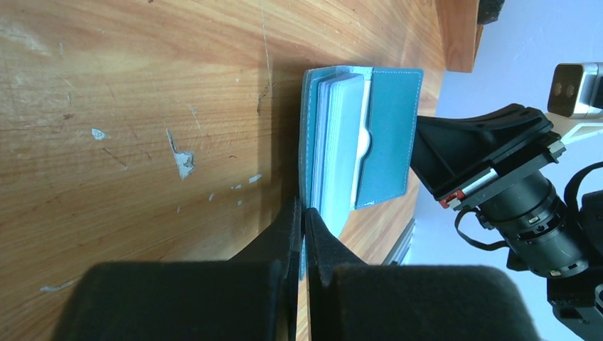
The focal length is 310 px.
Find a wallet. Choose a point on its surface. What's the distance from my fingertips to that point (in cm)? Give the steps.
Where the fingertips would meet: at (305, 211), depth ~ 14.9 cm
Wallet: at (358, 99), depth ~ 16.8 cm
Ahead = object depth - fingertip depth = 16.8 - 14.9 = 1.9 cm
Right of the fingertips ~ 2.9 cm
Down from the fingertips ~ -5.9 cm
Straight-line distance = sqrt(ahead**2 + right**2 + down**2) = sqrt(1.9**2 + 2.9**2 + (-5.9)**2) = 6.8 cm
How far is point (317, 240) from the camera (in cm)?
9.8
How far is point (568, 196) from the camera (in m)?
0.264
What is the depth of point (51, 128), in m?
0.068
